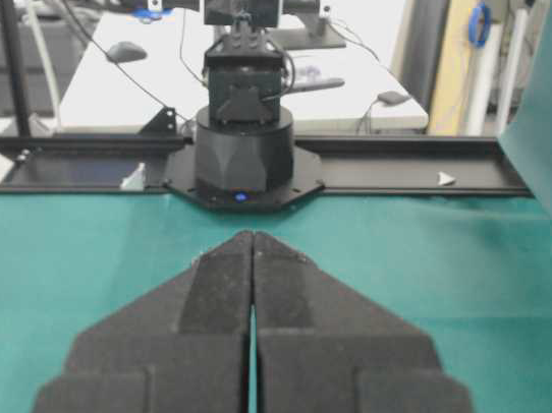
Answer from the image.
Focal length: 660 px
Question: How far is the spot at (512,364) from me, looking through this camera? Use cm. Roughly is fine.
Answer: Estimated at 57 cm.

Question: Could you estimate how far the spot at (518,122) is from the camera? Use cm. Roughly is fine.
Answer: It's 84 cm away.

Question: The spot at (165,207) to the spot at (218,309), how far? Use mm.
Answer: Estimated: 705 mm.

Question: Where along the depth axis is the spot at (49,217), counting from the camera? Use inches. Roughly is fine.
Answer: 30 in or so.

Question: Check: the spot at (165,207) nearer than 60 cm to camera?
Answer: no

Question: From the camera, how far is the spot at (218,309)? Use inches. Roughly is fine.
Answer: It's 4 in away.

